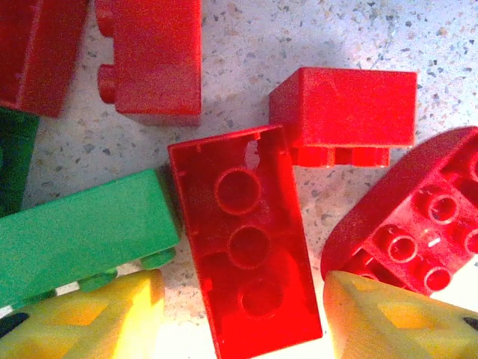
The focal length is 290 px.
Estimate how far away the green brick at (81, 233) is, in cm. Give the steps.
Actual size ≈ 2.4 cm
Opposite edges: (69, 195), (100, 287)
Size in the image = sqrt((100 - 69)^2 + (287 - 195)^2) = 97 px
Distance from the camera = focal length * actual size / size in the image = 290 * 2.4 / 97 = 7.2 cm
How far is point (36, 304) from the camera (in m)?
0.07
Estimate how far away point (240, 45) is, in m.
0.10
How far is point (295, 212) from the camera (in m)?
0.08
